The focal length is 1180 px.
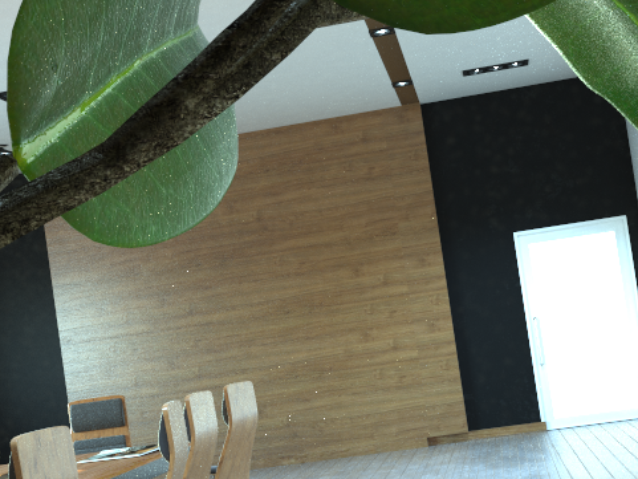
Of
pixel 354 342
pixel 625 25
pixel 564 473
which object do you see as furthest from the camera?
pixel 354 342

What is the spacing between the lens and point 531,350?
12621 mm

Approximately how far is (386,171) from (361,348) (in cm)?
195

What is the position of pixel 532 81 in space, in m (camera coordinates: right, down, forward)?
(2.28, -1.68, 12.67)

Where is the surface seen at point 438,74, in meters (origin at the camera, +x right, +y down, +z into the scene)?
(1.17, -1.61, 11.66)

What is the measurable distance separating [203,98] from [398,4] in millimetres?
64

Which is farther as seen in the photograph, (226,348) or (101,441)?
(226,348)

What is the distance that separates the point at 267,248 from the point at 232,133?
41.2 ft

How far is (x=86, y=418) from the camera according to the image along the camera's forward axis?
757 cm

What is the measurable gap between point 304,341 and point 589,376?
10.2 feet

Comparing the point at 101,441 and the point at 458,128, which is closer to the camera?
the point at 101,441

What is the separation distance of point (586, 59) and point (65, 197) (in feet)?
1.14

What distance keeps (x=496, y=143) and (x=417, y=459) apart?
361cm

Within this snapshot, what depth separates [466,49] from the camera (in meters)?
10.8

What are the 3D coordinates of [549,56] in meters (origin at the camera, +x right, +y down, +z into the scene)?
(2.24, -1.77, 11.56)

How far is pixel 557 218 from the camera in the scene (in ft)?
41.6

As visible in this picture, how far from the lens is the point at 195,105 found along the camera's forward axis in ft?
1.15

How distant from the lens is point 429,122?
1298 centimetres

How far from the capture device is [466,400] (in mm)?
12703

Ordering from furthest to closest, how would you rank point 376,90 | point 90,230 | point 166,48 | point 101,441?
point 376,90
point 101,441
point 166,48
point 90,230

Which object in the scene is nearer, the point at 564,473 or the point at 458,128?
the point at 564,473

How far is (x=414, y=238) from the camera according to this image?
1281 cm

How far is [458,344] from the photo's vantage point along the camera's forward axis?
41.9 ft
